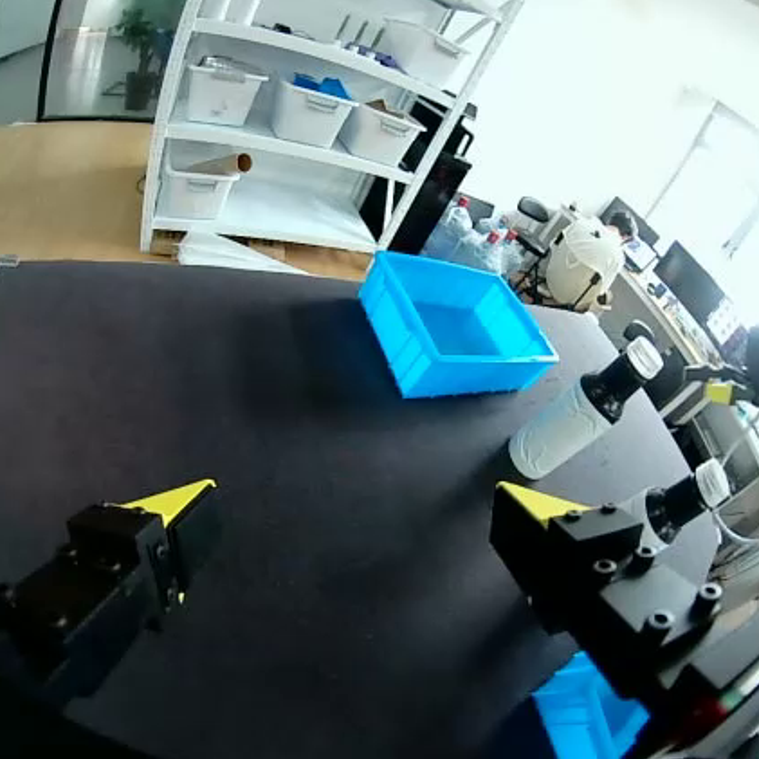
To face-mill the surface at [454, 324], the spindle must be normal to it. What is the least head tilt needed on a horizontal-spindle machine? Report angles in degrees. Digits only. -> 89
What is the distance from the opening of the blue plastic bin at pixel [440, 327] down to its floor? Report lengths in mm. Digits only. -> 67
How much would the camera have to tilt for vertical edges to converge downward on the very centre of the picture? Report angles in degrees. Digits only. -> 47
